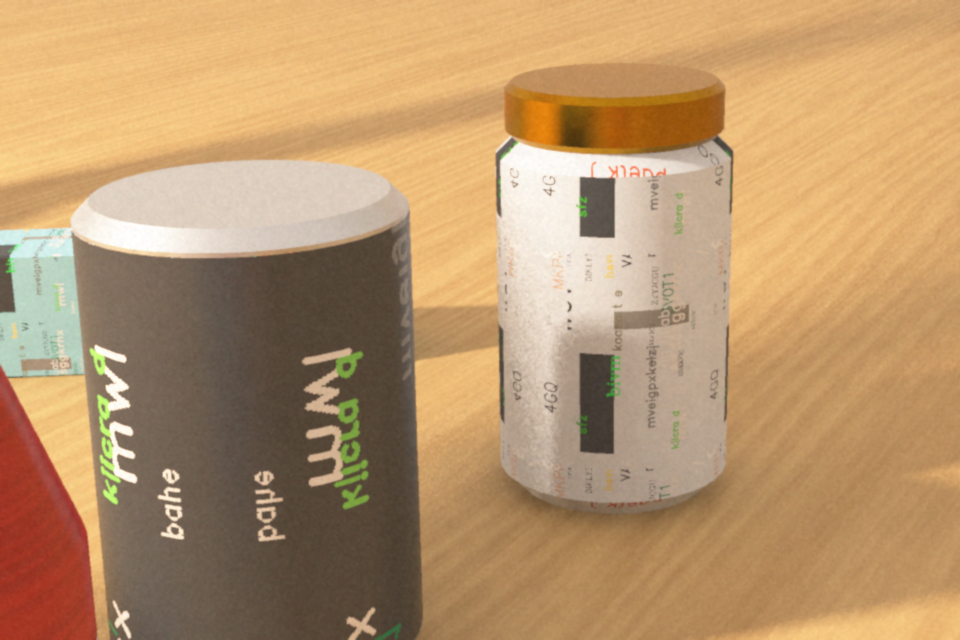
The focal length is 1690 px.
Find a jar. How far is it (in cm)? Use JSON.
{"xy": [614, 284], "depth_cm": 44.5}
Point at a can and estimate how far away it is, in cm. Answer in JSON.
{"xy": [252, 402], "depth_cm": 34.8}
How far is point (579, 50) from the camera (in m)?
1.296
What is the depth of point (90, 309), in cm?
35.8
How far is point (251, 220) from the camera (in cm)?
34.7
